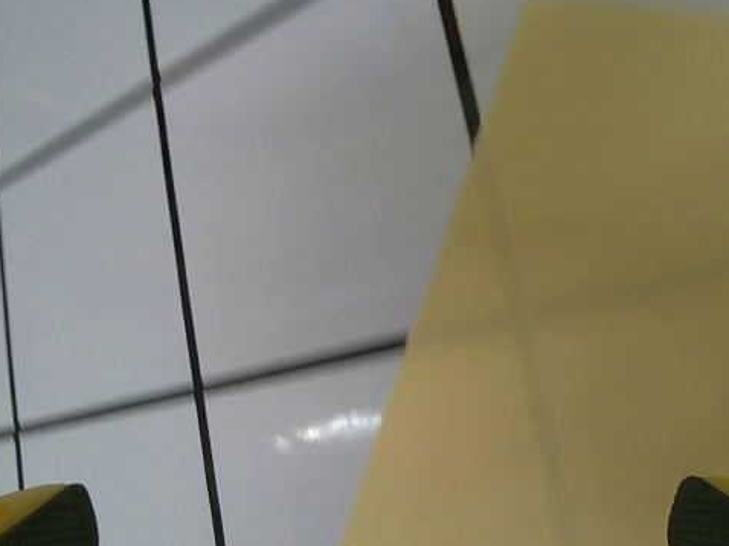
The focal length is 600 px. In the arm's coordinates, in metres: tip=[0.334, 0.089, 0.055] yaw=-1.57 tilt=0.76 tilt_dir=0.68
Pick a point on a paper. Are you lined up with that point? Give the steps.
Paper: pixel (644, 375)
Where the gripper would land if it went straight down: (491, 461)
Offset right in the image: about 0.032 m
Offset up in the image: about 0.019 m
Image right, in the arm's axes = (cos(yaw), sin(yaw)) = (cos(-1.57), sin(-1.57)) = (0.001, -1.000)
Image up, in the arm's axes = (-sin(yaw), cos(yaw)) = (1.000, 0.001)
Move = offset right * image right + offset up * image up = 0.032 * (0.001, -1.000) + 0.019 * (1.000, 0.001) = (0.019, -0.032) m
Target = tip + move = (0.334, 0.089) + (0.019, -0.032) = (0.353, 0.057) m
Length of the move = sqrt(0.019^2 + (-0.032)^2) = 0.037 m
Lined up (within 0.02 m)? 0.037 >= 0.02, so no
